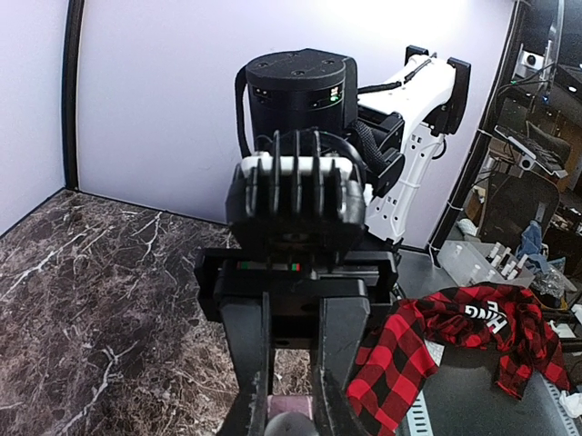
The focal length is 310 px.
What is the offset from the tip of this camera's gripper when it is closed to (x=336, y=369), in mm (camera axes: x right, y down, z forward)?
(19, 8, 25)

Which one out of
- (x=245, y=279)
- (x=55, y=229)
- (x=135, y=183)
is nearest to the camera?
(x=245, y=279)

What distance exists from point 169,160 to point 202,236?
0.714 ft

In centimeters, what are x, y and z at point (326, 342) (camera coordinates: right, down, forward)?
(1.8, 5.1, 12.2)

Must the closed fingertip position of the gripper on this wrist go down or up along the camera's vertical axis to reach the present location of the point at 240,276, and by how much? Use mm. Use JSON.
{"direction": "up", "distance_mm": 28}

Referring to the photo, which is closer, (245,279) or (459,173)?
(245,279)

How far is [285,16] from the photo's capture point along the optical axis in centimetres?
54.3

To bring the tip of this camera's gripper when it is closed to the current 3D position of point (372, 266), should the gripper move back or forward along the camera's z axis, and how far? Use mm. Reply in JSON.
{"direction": "forward", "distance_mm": 56}

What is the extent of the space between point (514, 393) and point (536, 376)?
0.378 ft

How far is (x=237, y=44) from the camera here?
0.577 meters

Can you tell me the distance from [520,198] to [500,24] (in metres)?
1.042

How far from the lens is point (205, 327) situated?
0.448 metres

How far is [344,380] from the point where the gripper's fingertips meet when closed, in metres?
0.034

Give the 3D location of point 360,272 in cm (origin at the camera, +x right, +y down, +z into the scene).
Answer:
(3.7, 2.5, 14.7)

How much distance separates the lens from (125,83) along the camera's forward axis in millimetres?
625

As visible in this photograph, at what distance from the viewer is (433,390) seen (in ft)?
1.338

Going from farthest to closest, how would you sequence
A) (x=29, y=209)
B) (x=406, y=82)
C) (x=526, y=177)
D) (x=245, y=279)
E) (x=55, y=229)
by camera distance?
(x=526, y=177) → (x=29, y=209) → (x=55, y=229) → (x=406, y=82) → (x=245, y=279)

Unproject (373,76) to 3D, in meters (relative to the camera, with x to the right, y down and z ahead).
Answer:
(0.188, -0.300, 0.592)

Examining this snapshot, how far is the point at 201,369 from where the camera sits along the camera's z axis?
383 mm

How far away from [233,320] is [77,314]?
0.410 m

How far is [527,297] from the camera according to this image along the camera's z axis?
518 mm

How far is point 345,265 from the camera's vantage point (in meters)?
0.149

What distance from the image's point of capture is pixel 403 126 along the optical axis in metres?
0.263

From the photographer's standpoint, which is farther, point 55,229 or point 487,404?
point 55,229

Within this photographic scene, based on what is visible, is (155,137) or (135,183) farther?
(135,183)

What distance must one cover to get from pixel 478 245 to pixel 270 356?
0.886 metres

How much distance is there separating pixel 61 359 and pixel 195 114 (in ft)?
1.812
